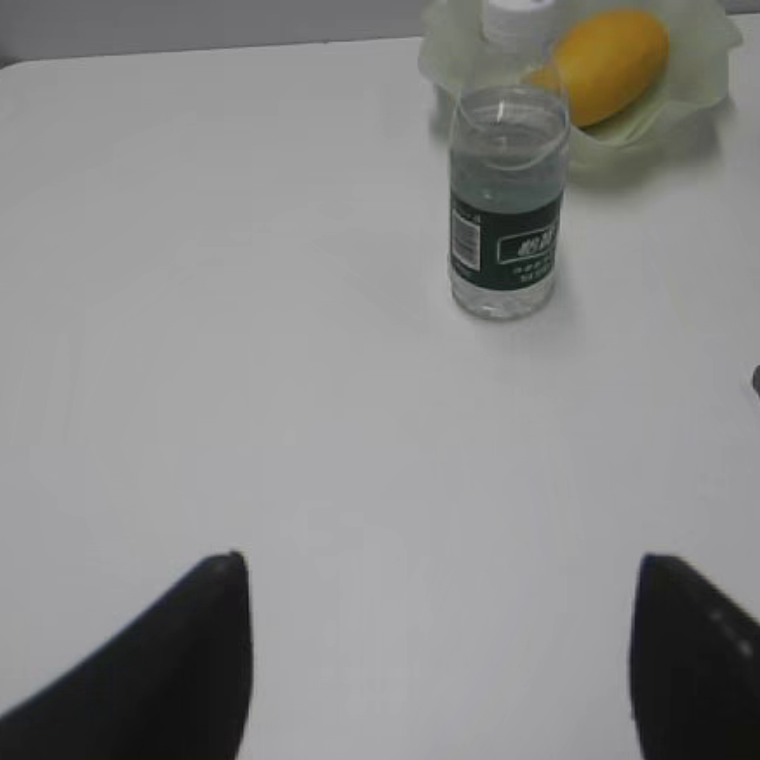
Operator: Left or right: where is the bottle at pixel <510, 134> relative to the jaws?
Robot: Right, that's it.
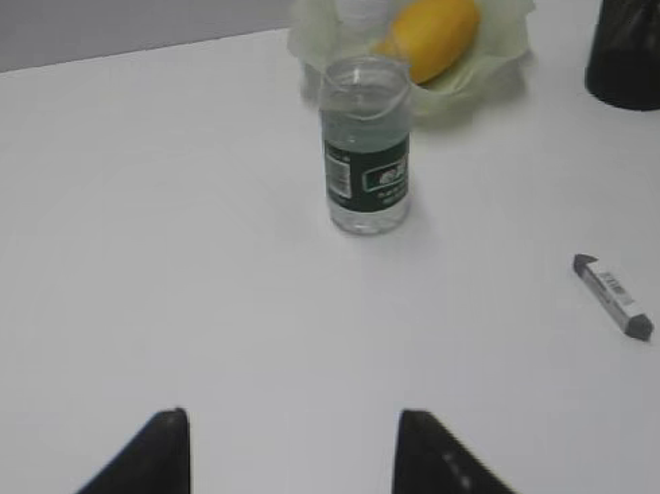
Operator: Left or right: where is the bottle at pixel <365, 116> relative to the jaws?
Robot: Right, that's it.
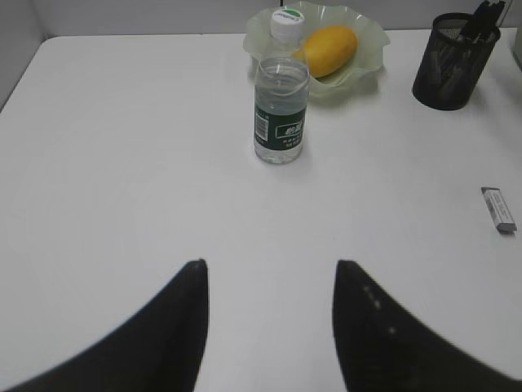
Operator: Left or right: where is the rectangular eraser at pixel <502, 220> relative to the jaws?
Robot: Right, that's it.
